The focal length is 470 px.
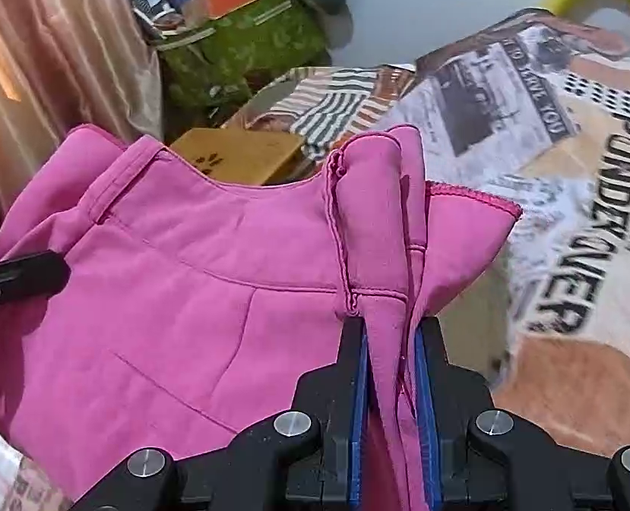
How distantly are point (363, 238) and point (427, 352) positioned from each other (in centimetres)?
4.4

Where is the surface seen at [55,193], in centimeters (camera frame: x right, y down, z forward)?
(-13.7, -2.9, 21.8)

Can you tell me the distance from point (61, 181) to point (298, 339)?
0.16 meters

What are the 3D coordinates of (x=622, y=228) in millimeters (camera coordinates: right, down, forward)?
(275, -21, 357)

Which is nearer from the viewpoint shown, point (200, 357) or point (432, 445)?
point (432, 445)

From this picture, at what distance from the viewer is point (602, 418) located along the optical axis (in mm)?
214

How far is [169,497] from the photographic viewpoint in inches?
2.73

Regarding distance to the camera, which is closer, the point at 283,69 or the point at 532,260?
the point at 532,260

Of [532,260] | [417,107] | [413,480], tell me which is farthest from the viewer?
[417,107]

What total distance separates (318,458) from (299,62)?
1.64 meters

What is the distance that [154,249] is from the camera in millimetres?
194

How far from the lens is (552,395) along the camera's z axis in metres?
0.24

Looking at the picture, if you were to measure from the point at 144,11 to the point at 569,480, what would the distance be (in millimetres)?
1837

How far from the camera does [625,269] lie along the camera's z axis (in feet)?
0.95

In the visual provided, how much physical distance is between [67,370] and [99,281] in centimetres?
4.2

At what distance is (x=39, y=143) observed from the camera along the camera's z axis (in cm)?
136.4

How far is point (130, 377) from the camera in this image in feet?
0.54

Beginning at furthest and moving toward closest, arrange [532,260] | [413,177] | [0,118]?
1. [0,118]
2. [532,260]
3. [413,177]

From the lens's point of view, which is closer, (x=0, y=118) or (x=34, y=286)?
(x=34, y=286)

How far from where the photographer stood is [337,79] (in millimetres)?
972

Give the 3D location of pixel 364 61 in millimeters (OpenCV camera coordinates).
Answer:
(171, -721, 1641)

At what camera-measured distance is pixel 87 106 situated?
147.5cm

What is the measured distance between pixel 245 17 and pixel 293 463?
1511 mm
